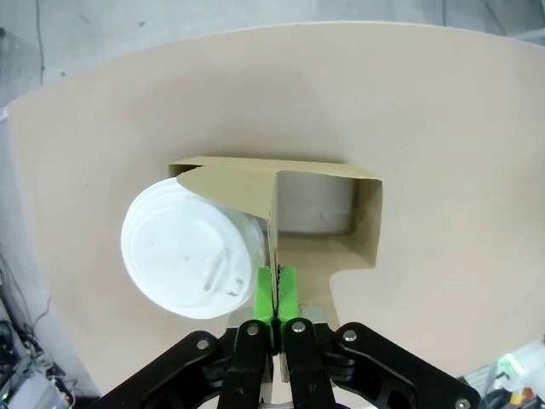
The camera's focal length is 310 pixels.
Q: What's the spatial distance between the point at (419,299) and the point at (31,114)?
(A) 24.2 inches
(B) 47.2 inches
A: A
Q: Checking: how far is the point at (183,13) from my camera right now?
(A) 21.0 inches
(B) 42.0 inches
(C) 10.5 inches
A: B
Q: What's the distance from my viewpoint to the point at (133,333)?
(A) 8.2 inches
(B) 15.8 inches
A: B
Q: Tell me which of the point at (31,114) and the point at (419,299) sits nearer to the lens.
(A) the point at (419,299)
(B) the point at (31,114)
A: B
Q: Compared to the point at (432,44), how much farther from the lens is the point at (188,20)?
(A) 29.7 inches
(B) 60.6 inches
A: A
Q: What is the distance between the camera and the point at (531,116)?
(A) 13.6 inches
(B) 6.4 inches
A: A
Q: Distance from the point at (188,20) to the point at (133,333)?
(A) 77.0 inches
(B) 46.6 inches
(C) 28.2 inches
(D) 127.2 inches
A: B
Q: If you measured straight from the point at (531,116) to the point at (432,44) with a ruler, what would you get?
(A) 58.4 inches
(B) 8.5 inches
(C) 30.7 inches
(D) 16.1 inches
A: B
